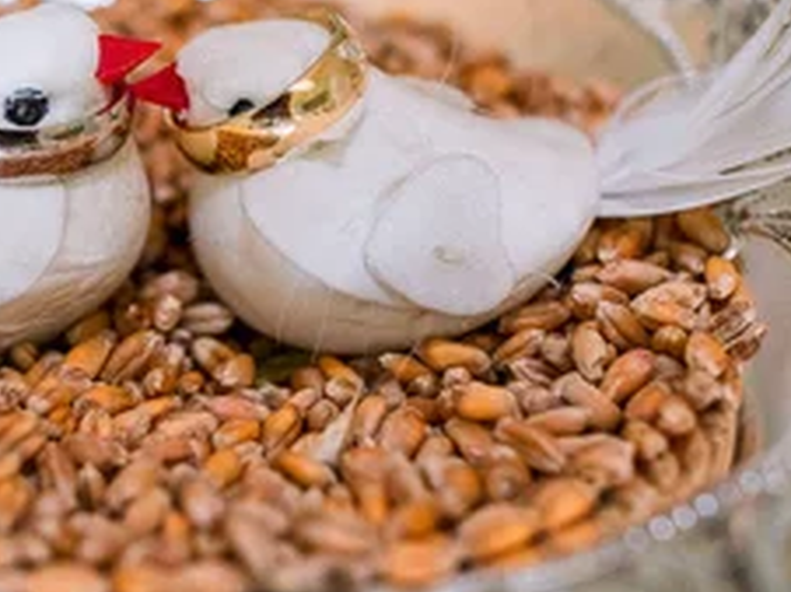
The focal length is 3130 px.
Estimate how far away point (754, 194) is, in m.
0.346
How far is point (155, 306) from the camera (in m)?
0.343
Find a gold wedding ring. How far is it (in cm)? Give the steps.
Position in the image: (285, 110)
Edge pixels: (194, 166), (365, 57)
Span in pixels = √((365 - 194)² + (166 - 57)²) = 203 px
Actual span ≈ 2.1 cm
Distance from the camera = focal length × actual span / span in pixels = 3130 × 2.1 / 203 = 32.4 cm
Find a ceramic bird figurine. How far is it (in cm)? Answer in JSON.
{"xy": [526, 194], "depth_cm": 33.2}
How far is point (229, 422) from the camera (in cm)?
32.2
